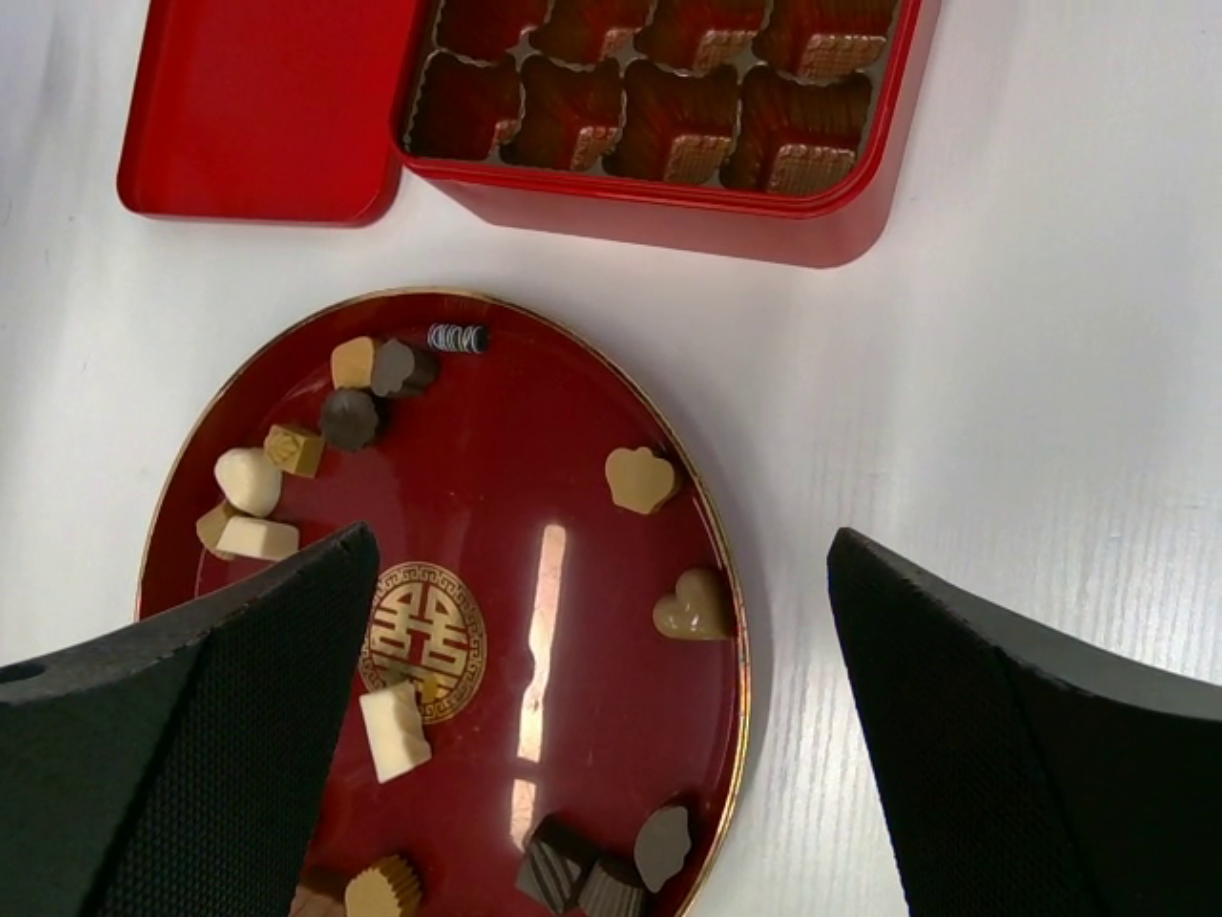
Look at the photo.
Were the photo printed and hung upside down on a wall, which of the white chocolate @ (x=249, y=478) or the gold emblem @ (x=426, y=639) would be seen nearer the ceiling?
A: the white chocolate
B: the gold emblem
B
With the gripper at the image centre, which of its sides is less likely to bump the gold emblem @ (x=426, y=639), left or right?
A: left
B: right
B
